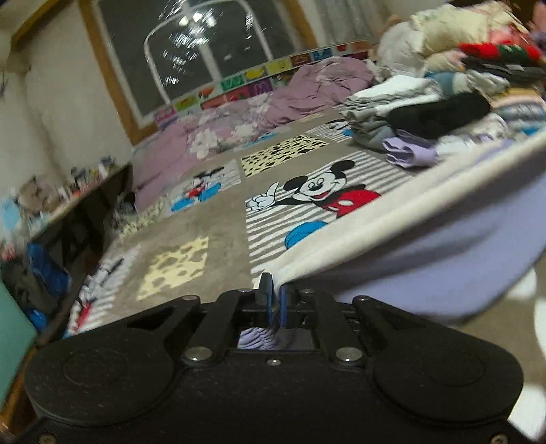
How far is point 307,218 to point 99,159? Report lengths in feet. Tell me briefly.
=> I get 6.0 feet.
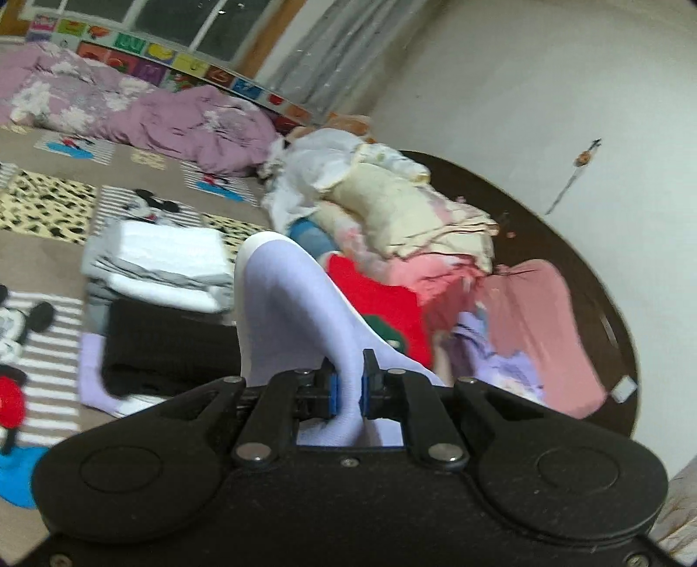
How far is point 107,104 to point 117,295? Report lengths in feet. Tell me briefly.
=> I get 3.4 feet.
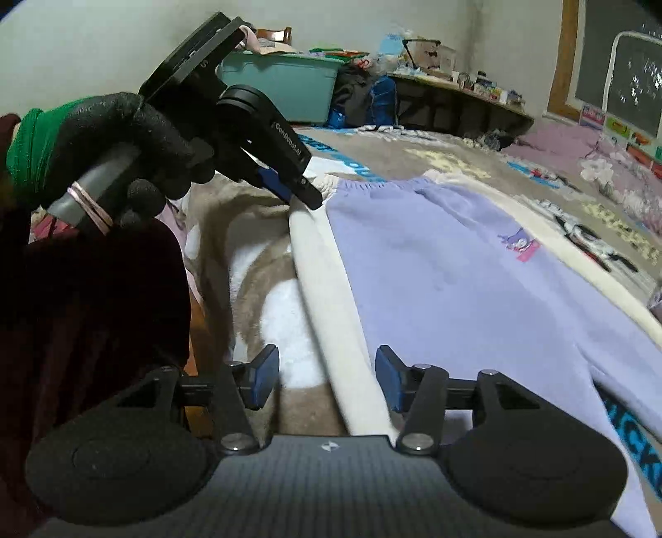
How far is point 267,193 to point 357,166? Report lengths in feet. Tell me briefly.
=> I get 0.5 feet.
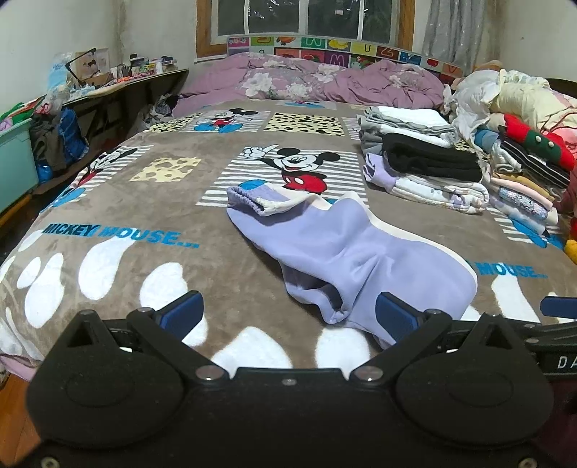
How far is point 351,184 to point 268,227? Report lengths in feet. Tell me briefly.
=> I get 0.7 feet.
